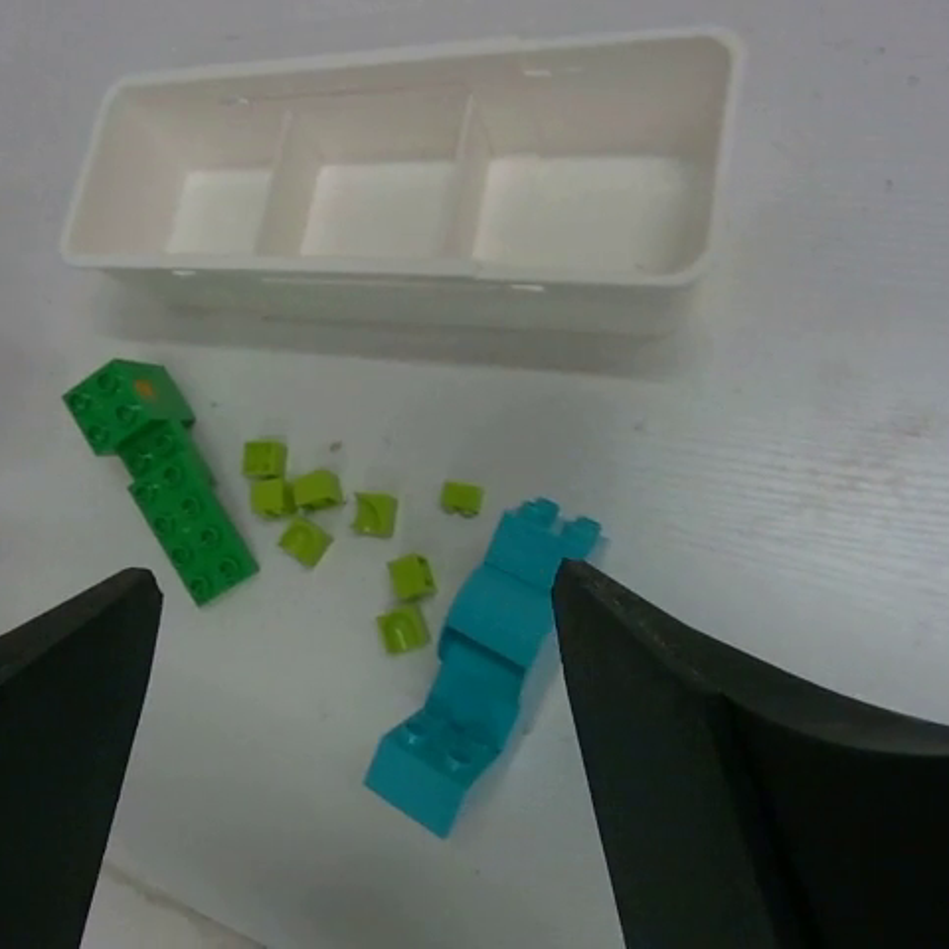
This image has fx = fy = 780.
If I tell the robot to shift its gripper rightward in the camera frame, will that help it reach the green brick near (125, 396)?
(a) no
(b) yes

(a)

Turn this picture through a half turn: is the green brick near (125, 396) then on the right or left of it?
(a) left
(b) right

(b)

